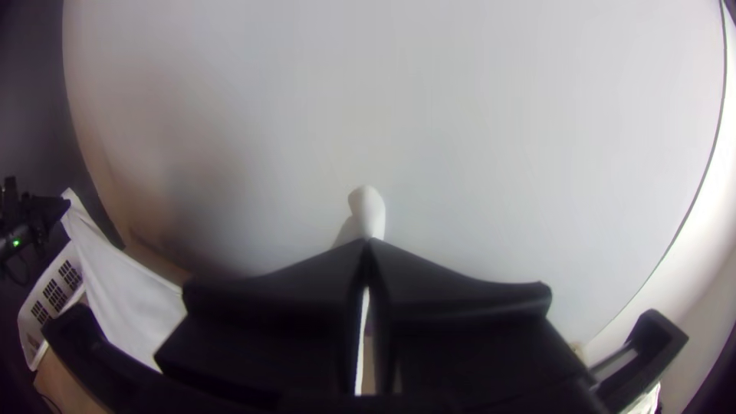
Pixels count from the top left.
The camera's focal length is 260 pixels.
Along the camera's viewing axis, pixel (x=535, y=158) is 32 centimetres out.
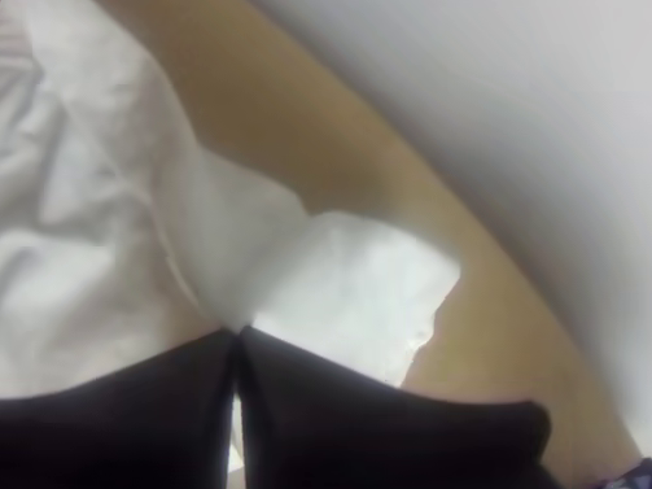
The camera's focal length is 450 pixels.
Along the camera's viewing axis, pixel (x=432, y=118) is 53 centimetres out.
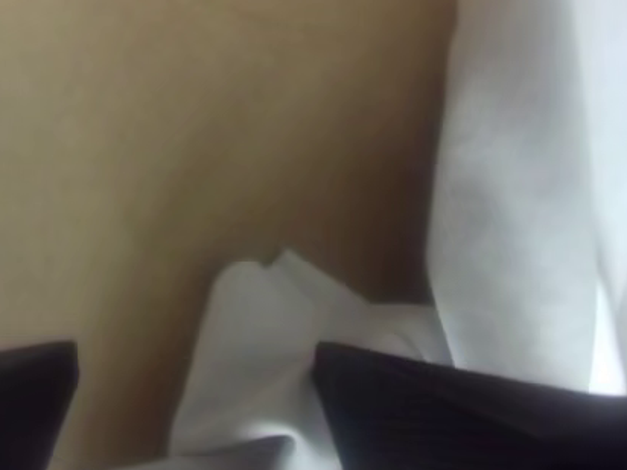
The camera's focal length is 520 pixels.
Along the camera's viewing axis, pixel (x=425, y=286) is 19 centimetres out.
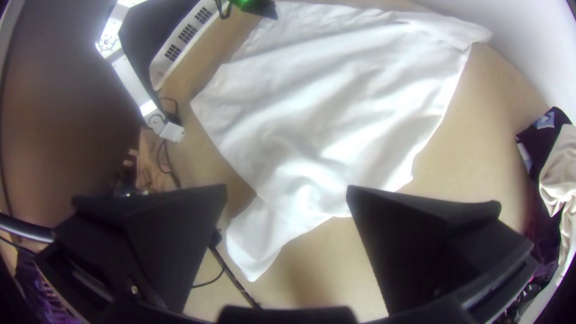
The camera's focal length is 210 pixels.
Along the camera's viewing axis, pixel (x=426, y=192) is 27 centimetres out.
